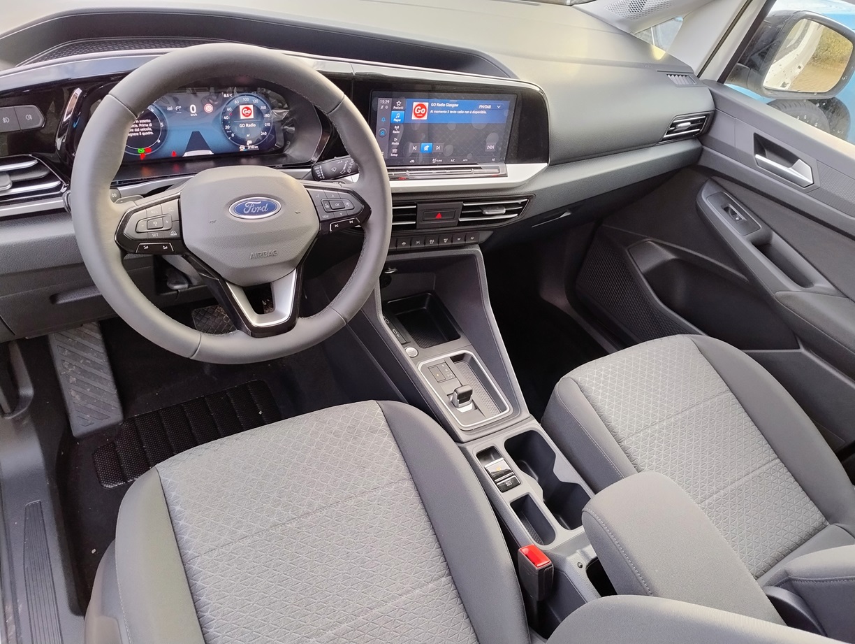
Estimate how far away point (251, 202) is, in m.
0.676
